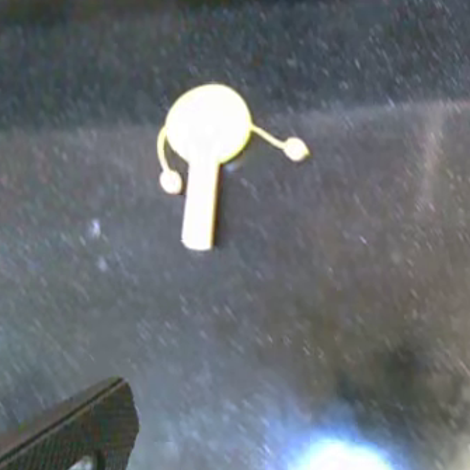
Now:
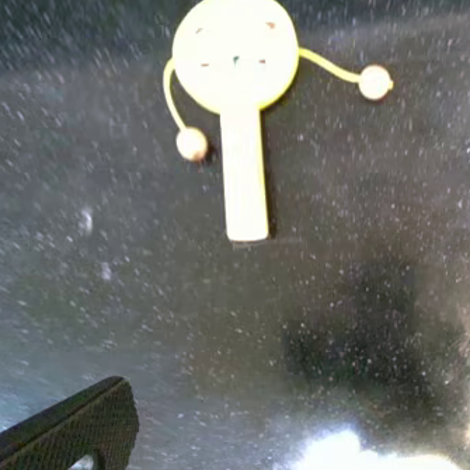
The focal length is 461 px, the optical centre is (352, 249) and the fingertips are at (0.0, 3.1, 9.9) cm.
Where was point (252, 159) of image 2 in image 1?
[208, 193]
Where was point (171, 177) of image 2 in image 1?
[157, 203]
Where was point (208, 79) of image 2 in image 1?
[186, 139]
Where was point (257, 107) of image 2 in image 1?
[217, 160]
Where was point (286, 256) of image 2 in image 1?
[223, 260]
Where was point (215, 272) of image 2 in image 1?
[173, 268]
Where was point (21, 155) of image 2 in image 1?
[60, 182]
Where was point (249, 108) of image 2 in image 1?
[209, 160]
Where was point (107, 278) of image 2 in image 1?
[102, 268]
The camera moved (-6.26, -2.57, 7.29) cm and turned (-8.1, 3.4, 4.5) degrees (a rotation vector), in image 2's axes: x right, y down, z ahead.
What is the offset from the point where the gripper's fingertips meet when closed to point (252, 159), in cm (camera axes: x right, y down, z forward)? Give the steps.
In image 1: (208, 193)
Lens distortion: small
Corrected for the turn = (208, 193) rotated by (8.1, -3.4, -4.5) degrees = (166, 137)
Parallax in x = 166 − 252 = -86 px
Pixels from centre = 166 − 352 = -186 px
Depth = (focal length × move right − pixels from centre × move ahead) ÷ parallax = (461 × (-6.26) − (-186) × 7.29) ÷ (-86) = (-2885.86 − (-1355.94)) ÷ (-86) = -1529.92 ÷ (-86) = 17.8 cm
Right of the camera = (x − centre x) × depth ÷ focal length = (252 − 352) × 17.8 ÷ 461 = -3.9 cm
Down from the camera = (y − centre y) × depth ÷ focal length = (159 − 249) × 17.8 ÷ 461 = -3.5 cm
Offset = (right, down, depth) − fingertips = (-3.9, -3.5, 17.8) − (0.0, 3.1, 9.9) = (-3.9, -6.6, 7.9) cm
Between the fingers? no
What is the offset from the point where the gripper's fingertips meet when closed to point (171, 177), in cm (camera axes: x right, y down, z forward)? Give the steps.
In image 1: (157, 203)
Lens distortion: small
Corrected for the turn = (157, 203) rotated by (8.1, -3.4, -4.5) degrees = (113, 151)
Parallax in x = 113 − 171 = -58 px
Pixels from centre = 113 − 352 = -239 px
Depth = (focal length × move right − pixels from centre × move ahead) ÷ parallax = (461 × (-6.26) − (-239) × 7.29) ÷ (-58) = (-2885.86 − (-1742.31)) ÷ (-58) = -1143.55 ÷ (-58) = 19.7 cm
Right of the camera = (x − centre x) × depth ÷ focal length = (171 − 352) × 19.7 ÷ 461 = -7.7 cm
Down from the camera = (y − centre y) × depth ÷ focal length = (177 − 249) × 19.7 ÷ 461 = -3.1 cm
Offset = (right, down, depth) − fingertips = (-7.7, -3.1, 19.7) − (0.0, 3.1, 9.9) = (-7.7, -6.2, 9.8) cm
Between the fingers? no
